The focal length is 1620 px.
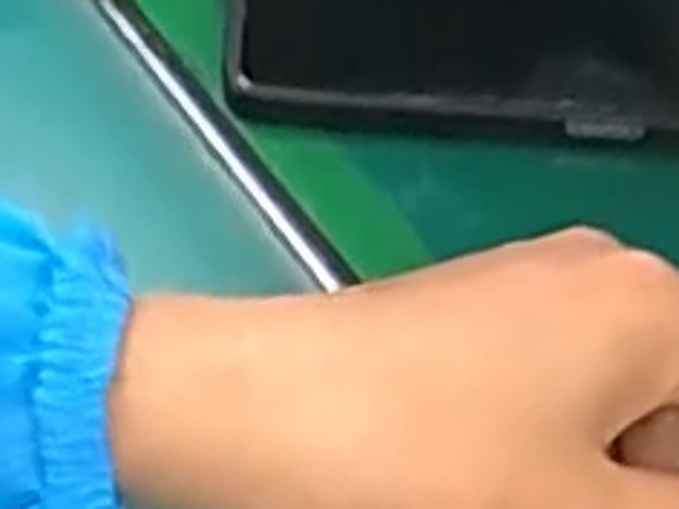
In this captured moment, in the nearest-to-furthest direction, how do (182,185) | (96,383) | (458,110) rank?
(96,383) → (458,110) → (182,185)

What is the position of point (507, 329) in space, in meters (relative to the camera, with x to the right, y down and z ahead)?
(0.031, 0.014, 0.295)

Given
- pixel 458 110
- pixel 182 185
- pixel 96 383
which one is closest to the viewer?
pixel 96 383

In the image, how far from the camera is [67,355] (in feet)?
0.909

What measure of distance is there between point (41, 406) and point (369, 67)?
0.170 metres

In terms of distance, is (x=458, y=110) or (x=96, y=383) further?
(x=458, y=110)

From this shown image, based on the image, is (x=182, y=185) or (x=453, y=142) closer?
(x=453, y=142)

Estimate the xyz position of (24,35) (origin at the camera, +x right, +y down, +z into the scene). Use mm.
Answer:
(-91, -63, 465)

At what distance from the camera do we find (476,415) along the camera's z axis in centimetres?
28.8

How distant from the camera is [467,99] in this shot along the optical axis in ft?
1.340

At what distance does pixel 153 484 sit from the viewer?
0.291 meters

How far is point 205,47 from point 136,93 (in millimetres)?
32

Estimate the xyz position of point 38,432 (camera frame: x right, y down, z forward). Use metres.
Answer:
(-0.052, 0.031, 0.276)

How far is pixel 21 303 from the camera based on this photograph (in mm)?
283

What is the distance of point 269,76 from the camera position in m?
0.413

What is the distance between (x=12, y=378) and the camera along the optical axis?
0.275m

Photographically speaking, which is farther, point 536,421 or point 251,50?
point 251,50

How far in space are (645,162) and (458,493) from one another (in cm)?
15.1

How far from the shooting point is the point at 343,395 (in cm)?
28.4

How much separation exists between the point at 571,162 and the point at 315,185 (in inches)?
2.56

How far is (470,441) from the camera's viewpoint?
287 millimetres

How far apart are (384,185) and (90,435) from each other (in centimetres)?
15.5

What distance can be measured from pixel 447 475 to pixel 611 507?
36 millimetres
